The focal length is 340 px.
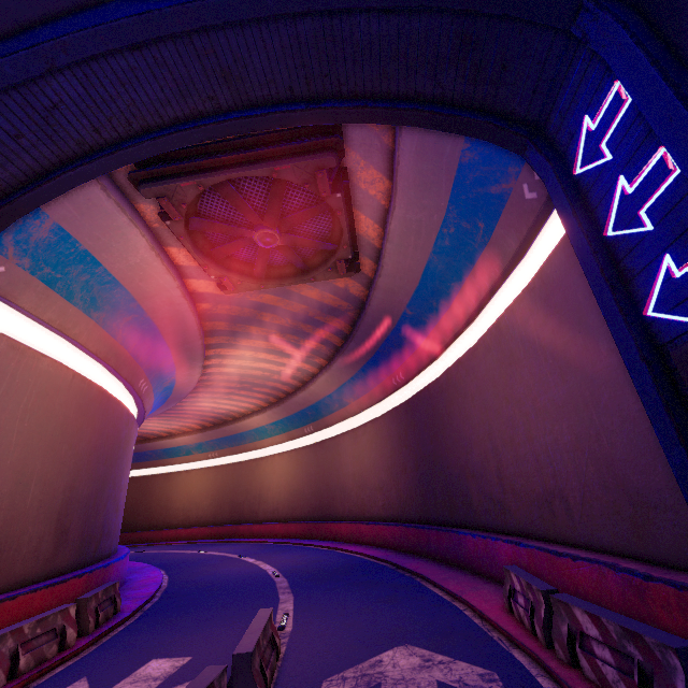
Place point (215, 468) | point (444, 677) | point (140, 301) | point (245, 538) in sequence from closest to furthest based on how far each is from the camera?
point (444, 677)
point (140, 301)
point (245, 538)
point (215, 468)

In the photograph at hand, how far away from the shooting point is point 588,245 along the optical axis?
5676 millimetres

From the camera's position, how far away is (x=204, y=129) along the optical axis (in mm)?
8336

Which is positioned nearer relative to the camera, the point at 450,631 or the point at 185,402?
the point at 450,631

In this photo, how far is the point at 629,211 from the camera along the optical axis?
5035 mm

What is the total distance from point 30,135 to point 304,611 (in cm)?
1395

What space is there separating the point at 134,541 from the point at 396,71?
50733mm

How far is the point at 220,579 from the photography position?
51.7ft

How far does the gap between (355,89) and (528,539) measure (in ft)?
41.4

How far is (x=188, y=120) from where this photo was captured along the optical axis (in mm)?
8359

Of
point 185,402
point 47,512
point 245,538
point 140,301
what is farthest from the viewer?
point 245,538

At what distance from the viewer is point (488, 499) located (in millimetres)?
12172

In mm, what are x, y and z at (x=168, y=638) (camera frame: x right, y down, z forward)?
(-4567, 7639, 8938)

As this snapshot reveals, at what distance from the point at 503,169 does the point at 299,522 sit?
29.9m

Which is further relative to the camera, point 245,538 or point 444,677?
point 245,538

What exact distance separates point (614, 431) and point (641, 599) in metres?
2.72

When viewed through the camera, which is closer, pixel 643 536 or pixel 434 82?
pixel 643 536

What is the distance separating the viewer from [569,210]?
6070 millimetres

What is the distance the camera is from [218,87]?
781 centimetres

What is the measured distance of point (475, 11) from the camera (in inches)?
224

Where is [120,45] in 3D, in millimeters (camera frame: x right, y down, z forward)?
(-4321, -5779, 6664)

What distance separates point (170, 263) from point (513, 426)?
513 inches

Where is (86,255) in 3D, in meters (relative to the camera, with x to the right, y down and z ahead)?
(-7.88, -2.71, 10.52)
